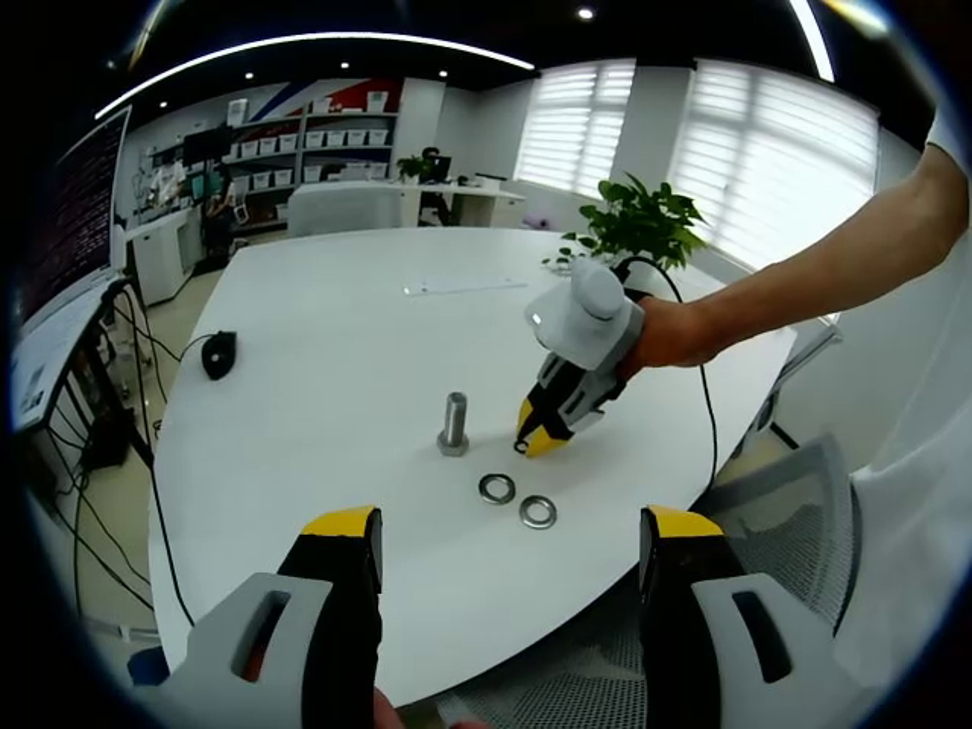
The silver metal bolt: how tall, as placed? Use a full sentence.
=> In this pose, the height of the silver metal bolt is 67 millimetres.
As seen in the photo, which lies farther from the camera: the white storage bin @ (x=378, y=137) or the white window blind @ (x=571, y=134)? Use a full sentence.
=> For the white storage bin @ (x=378, y=137) versus the white window blind @ (x=571, y=134), the deeper object is the white storage bin.
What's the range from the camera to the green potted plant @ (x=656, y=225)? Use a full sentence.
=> From the look of it, the green potted plant @ (x=656, y=225) is 844 millimetres from the camera.
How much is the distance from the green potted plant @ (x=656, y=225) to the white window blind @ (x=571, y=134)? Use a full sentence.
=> As the crow flies, the green potted plant @ (x=656, y=225) to the white window blind @ (x=571, y=134) is 3236 millimetres.
